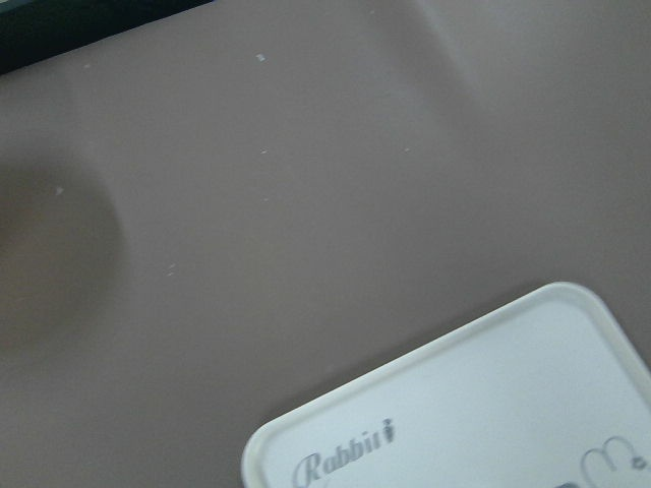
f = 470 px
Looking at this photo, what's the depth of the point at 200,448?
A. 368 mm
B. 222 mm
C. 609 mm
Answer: A
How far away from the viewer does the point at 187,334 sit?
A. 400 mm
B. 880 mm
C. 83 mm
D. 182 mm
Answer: A
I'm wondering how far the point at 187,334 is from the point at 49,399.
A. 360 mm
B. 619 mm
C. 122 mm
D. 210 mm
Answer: C
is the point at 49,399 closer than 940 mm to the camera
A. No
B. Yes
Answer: B
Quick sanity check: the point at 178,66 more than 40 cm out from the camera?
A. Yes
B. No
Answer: A
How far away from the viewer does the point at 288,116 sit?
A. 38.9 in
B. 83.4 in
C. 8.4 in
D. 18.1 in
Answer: D
